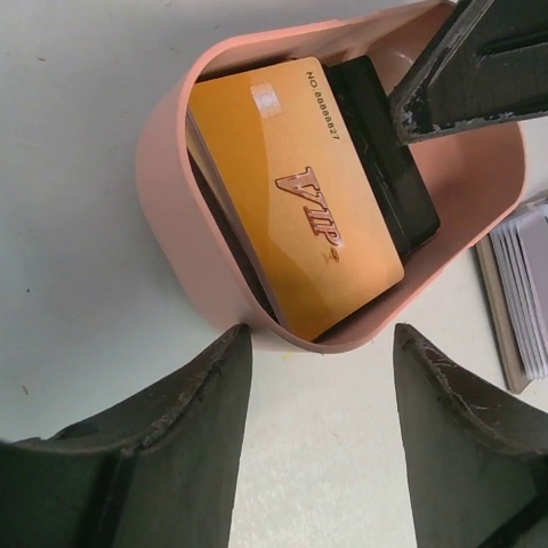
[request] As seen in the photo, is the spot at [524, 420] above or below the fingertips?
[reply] below
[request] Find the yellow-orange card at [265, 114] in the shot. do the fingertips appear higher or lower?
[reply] lower
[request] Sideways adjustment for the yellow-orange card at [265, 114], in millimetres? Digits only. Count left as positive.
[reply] +18
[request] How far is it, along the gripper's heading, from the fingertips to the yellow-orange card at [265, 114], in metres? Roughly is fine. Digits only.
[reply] 0.06
